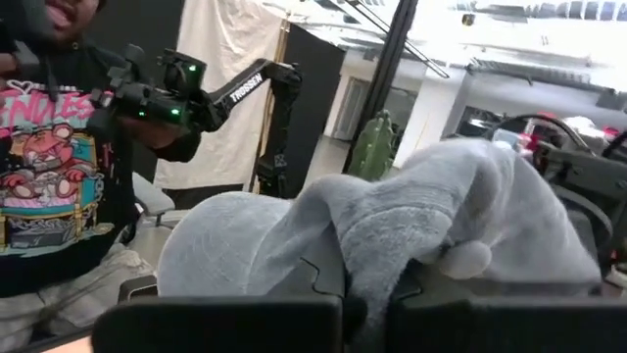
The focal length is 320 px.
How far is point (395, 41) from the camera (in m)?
0.651
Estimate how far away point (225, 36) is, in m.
2.168
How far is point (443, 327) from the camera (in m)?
0.042
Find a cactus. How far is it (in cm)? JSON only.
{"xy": [370, 162], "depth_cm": 59.3}
